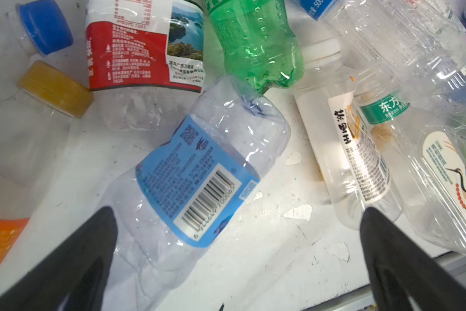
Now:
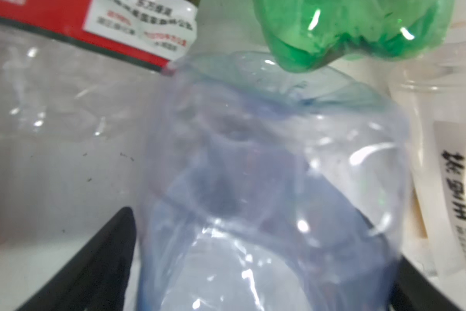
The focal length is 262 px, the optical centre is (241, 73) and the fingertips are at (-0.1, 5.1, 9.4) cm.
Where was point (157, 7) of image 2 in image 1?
[188, 66]
